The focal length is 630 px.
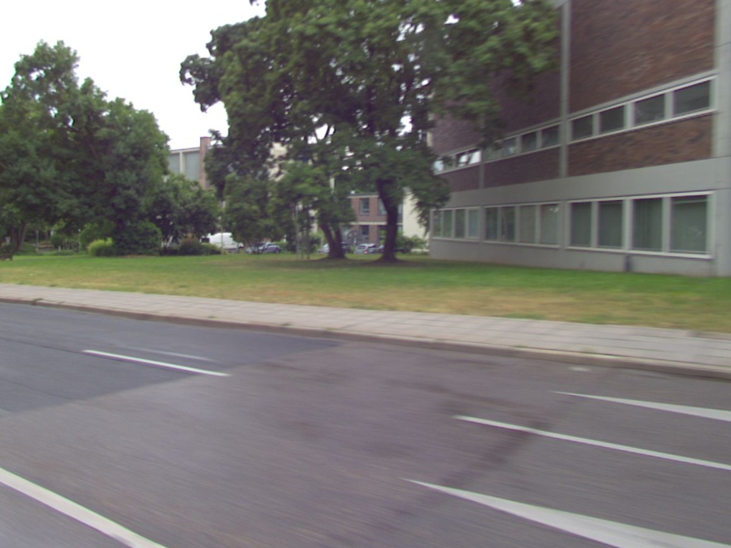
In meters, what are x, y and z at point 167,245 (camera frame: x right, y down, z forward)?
(-15.97, -2.20, 48.85)

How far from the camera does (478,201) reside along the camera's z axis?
3096 centimetres

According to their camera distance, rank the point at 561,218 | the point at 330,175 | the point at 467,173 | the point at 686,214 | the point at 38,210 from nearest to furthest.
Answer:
the point at 686,214, the point at 330,175, the point at 561,218, the point at 467,173, the point at 38,210

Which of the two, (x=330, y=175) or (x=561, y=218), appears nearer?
(x=330, y=175)

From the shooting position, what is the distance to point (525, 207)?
27.2 metres

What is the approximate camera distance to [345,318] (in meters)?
11.5

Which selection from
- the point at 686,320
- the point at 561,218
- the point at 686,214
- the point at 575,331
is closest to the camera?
the point at 575,331

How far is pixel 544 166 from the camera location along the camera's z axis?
24.9 metres

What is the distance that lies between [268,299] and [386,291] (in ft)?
8.99

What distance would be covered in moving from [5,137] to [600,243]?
31813 mm

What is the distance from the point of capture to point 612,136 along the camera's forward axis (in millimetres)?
20839

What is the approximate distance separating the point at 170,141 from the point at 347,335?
40920 mm

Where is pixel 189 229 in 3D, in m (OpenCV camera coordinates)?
(-13.45, -3.28, 46.48)

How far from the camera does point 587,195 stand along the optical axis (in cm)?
2241

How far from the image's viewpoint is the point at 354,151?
22731 mm

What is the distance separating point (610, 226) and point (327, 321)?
13764mm

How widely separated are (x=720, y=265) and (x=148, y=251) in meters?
32.7

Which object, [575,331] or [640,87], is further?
[640,87]

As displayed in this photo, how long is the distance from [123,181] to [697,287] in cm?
3255

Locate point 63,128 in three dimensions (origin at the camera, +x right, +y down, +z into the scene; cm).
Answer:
(-1899, -888, 3698)

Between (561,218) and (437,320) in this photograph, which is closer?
(437,320)

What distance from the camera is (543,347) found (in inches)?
339

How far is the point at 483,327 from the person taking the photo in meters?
9.99
